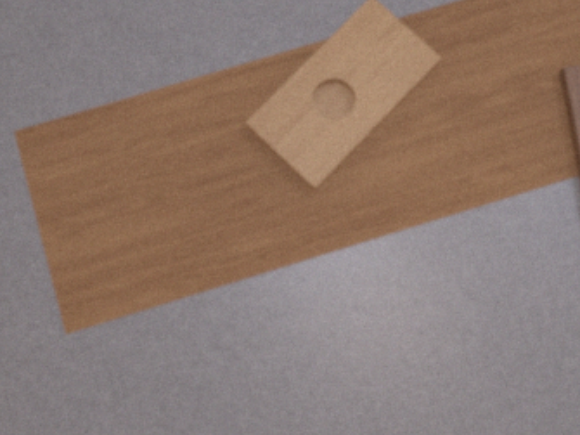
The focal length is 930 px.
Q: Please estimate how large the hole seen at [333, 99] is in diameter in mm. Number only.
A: 46
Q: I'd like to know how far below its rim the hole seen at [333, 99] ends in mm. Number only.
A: 16
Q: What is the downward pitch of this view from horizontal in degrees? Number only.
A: 82
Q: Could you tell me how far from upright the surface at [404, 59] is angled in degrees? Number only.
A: 90
